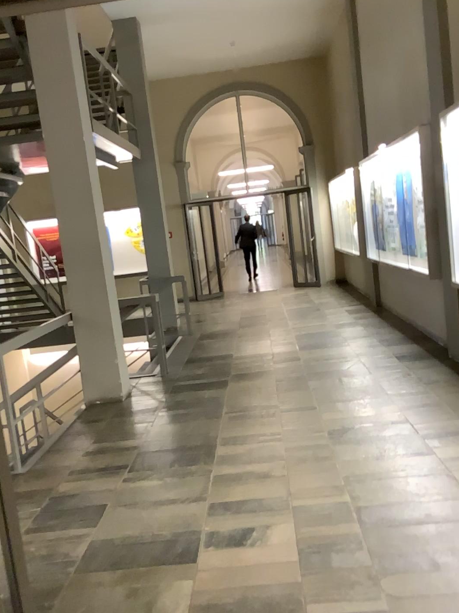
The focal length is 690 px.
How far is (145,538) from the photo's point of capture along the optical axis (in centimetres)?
339

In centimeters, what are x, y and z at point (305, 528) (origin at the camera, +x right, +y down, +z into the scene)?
(36, 107, 330)

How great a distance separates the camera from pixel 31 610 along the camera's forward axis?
277cm

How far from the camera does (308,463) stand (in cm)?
420

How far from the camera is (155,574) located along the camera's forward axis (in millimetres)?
3007

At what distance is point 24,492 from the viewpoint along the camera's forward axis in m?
4.26

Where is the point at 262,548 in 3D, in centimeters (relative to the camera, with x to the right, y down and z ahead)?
(15, 111, 313)

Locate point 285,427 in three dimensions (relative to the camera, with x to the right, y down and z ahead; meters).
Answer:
(0.40, 0.87, 4.94)

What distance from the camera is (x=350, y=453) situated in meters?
4.28

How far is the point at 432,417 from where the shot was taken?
4835 mm

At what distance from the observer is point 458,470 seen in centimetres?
387

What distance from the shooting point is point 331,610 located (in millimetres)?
2558
